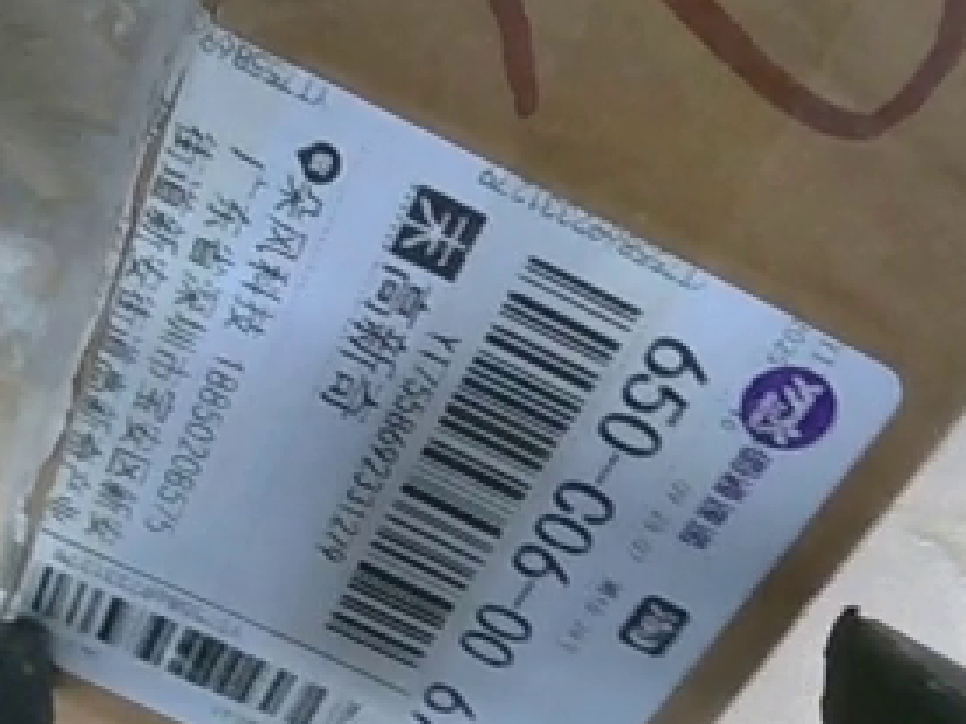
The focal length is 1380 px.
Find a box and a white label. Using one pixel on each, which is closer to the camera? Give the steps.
Box: pixel (715, 5), depth ≈ 10.1 cm
White label: pixel (435, 463), depth ≈ 12.8 cm
Depths: 10.1 < 12.8
Closer: box
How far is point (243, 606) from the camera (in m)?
0.14
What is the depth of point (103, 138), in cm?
19.0
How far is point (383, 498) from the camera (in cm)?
13.1
